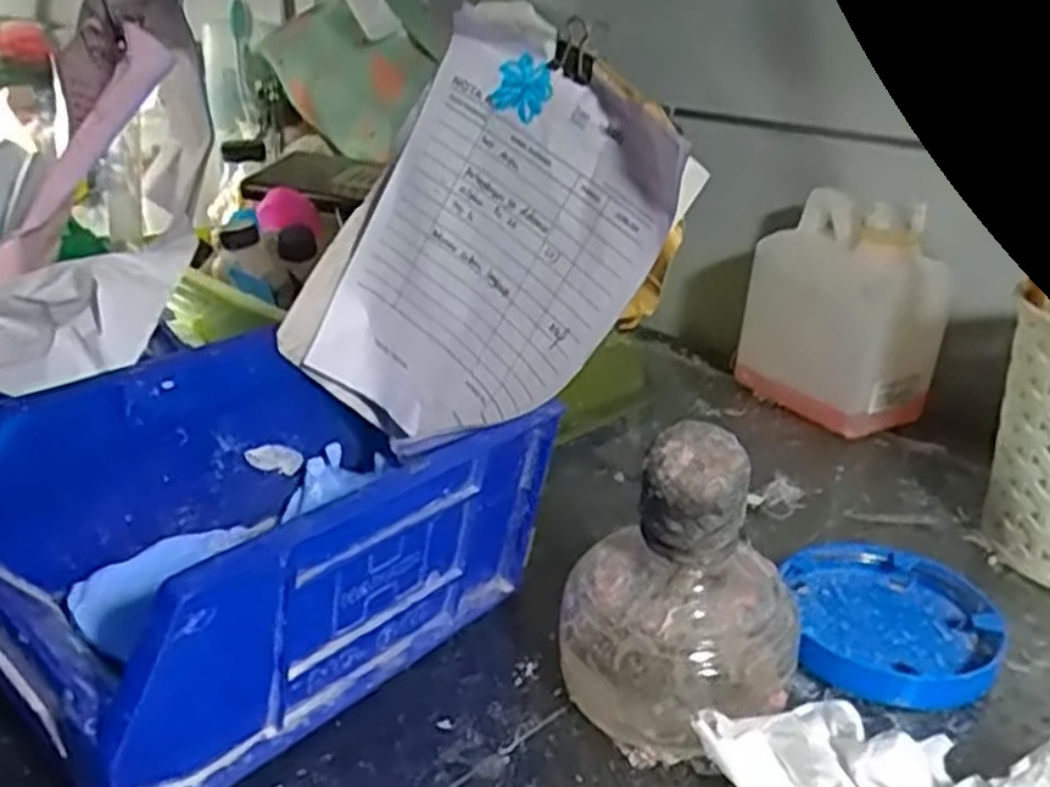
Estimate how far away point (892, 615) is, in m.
0.333
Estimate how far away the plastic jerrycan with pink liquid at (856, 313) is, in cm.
52.0
